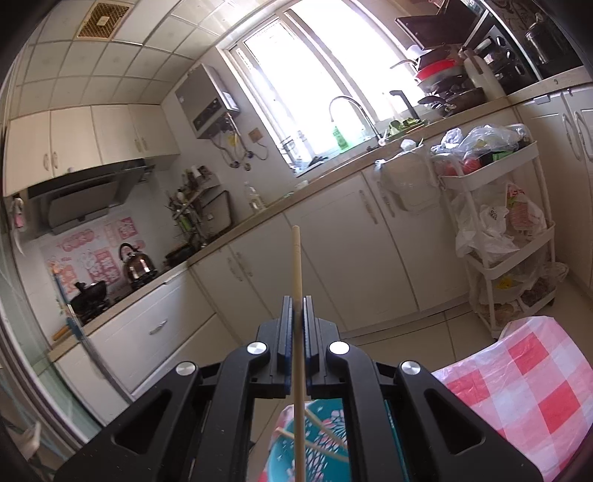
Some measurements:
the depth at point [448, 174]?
about 53.3 centimetres
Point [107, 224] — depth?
about 131.9 centimetres
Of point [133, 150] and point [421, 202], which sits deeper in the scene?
point [133, 150]
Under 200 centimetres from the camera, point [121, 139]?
yep
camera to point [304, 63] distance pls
about 122.3 centimetres
